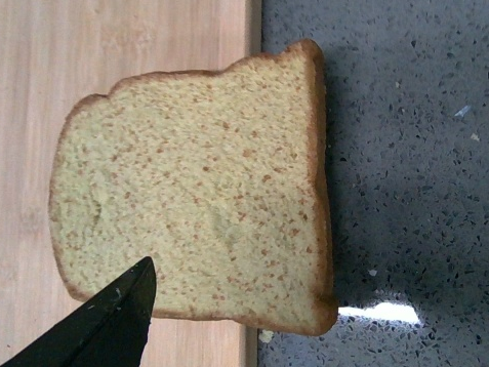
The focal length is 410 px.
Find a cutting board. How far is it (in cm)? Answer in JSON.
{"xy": [167, 0], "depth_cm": 20.8}
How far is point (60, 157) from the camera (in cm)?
20.6
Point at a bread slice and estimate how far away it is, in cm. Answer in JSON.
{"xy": [188, 169], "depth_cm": 17.8}
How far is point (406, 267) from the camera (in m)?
0.17
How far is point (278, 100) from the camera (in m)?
0.17
